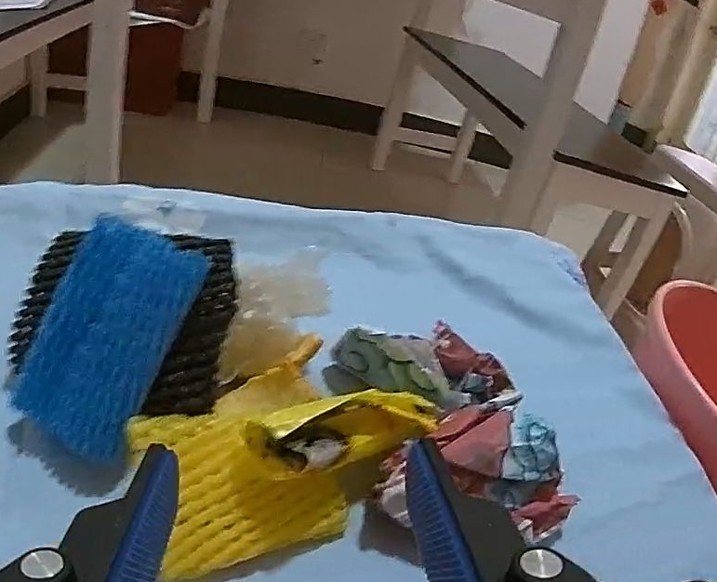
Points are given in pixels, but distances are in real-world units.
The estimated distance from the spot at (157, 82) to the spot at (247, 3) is 39cm.
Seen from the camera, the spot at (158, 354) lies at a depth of 20cm.
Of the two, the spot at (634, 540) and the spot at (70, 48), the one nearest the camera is the spot at (634, 540).
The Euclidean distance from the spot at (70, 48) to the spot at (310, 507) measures 178cm.
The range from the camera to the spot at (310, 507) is 20cm.
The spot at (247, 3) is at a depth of 166cm.
